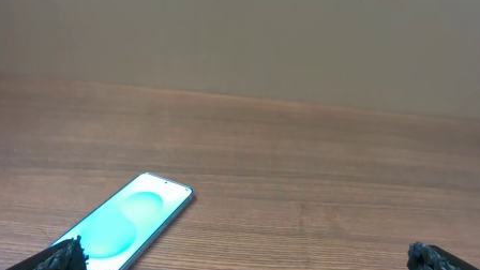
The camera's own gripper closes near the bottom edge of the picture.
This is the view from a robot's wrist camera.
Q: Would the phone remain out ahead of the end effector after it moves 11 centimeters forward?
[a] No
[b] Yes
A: b
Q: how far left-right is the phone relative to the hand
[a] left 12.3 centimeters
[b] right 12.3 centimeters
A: a
